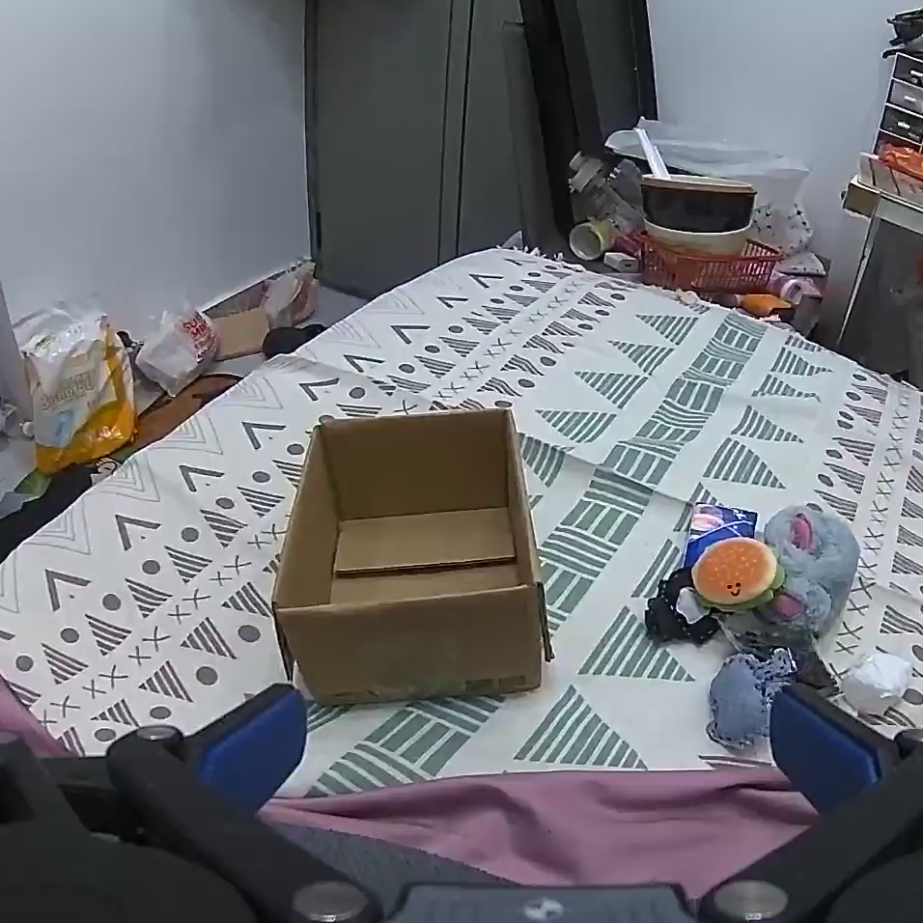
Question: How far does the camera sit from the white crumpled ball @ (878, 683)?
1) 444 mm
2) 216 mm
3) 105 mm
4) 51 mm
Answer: 1

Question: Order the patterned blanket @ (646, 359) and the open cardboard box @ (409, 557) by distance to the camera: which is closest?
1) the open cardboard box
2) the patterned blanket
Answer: 1

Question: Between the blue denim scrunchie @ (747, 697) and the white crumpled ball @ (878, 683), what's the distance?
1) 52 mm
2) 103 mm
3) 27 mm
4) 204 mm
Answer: 2

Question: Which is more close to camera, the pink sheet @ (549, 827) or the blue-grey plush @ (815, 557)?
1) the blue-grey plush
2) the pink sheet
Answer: 2

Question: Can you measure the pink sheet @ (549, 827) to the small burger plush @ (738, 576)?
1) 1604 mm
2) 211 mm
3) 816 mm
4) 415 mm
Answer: 2

